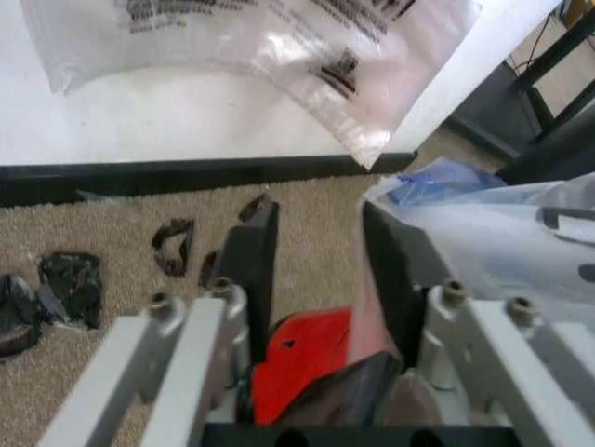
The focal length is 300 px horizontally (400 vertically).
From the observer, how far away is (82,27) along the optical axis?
19.7cm

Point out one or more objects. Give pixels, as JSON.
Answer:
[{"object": "garbage bag", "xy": [483, 234]}]

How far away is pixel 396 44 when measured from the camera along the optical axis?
26.4 cm

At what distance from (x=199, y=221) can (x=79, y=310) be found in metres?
0.163

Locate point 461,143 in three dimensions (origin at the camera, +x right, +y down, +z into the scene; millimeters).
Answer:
(524, -191, 946)

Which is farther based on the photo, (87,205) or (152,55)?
(87,205)

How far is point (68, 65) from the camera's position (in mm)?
206

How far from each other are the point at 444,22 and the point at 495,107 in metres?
1.005

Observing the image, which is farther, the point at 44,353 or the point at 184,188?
the point at 184,188

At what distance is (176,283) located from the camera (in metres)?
0.389

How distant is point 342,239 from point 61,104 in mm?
430

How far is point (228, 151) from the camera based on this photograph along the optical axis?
16.52 inches

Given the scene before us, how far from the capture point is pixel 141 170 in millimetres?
369

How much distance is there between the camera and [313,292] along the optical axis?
1.611ft

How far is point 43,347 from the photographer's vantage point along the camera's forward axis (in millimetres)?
302

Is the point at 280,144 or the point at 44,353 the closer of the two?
the point at 44,353

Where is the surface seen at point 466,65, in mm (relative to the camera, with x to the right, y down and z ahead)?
(282, -197, 495)

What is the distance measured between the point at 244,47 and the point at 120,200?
0.749 feet
